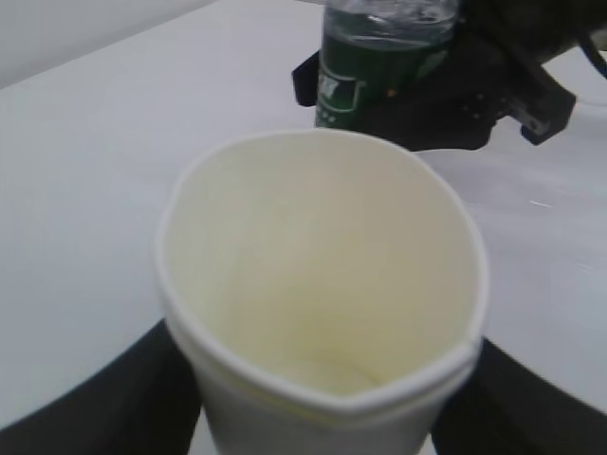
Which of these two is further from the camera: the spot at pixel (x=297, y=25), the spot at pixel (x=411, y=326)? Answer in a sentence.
Measured from the camera, the farther of the spot at pixel (x=297, y=25) and the spot at pixel (x=411, y=326) is the spot at pixel (x=297, y=25).
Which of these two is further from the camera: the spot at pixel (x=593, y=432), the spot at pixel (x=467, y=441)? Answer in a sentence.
Measured from the camera, the farther of the spot at pixel (x=593, y=432) and the spot at pixel (x=467, y=441) is the spot at pixel (x=467, y=441).
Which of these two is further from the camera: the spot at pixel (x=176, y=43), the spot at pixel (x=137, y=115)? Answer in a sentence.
Measured from the camera, the farther of the spot at pixel (x=176, y=43) and the spot at pixel (x=137, y=115) is the spot at pixel (x=176, y=43).
